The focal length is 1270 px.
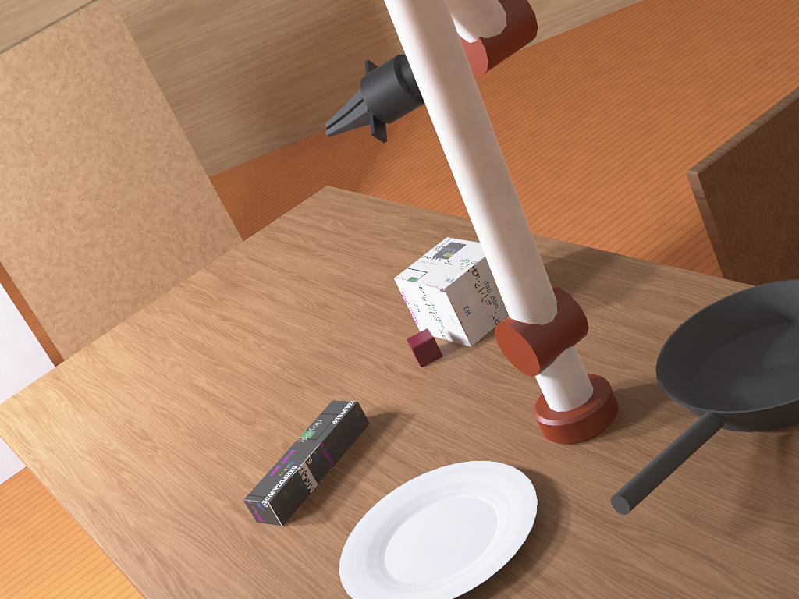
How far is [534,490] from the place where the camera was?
136.9 centimetres

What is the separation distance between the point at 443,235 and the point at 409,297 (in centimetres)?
32.1

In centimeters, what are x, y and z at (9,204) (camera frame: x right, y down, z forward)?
(-98.6, -24.0, 320.9)

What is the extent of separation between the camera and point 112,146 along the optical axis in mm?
3317

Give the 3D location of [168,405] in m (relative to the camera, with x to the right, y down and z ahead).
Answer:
(-0.357, 0.164, 1.966)

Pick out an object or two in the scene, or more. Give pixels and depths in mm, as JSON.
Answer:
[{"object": "block", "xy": [424, 347], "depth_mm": 1721}, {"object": "plate", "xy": [439, 533], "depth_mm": 1394}]

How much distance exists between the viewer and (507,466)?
56.16 inches

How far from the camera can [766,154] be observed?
2.590 metres

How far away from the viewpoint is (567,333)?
139.0 cm

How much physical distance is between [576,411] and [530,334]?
0.117m

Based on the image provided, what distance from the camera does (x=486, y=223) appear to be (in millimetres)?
1317

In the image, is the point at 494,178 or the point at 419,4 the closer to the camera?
the point at 419,4

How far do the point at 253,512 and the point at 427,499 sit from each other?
241 mm

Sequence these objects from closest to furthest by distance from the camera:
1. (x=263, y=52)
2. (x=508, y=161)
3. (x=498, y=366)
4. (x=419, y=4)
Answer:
1. (x=419, y=4)
2. (x=498, y=366)
3. (x=508, y=161)
4. (x=263, y=52)

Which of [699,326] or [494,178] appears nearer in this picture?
[494,178]

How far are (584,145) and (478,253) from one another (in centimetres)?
215.4

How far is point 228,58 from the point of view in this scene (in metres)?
4.891

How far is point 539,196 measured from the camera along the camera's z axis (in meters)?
3.623
